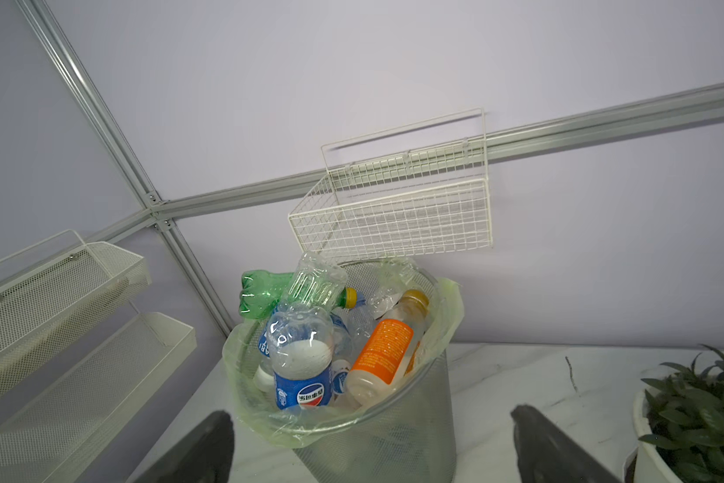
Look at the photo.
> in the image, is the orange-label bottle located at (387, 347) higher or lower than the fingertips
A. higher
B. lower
A
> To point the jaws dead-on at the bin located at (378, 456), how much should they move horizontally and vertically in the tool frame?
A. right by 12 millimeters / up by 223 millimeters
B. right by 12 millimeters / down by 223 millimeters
B
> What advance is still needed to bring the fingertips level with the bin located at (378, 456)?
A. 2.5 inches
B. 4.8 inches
B
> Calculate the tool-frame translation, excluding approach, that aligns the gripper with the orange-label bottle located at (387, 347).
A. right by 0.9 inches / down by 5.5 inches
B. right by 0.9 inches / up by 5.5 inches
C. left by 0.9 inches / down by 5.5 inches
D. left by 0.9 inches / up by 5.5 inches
A
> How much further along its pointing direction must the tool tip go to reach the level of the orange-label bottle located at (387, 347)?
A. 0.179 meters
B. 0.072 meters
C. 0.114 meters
A
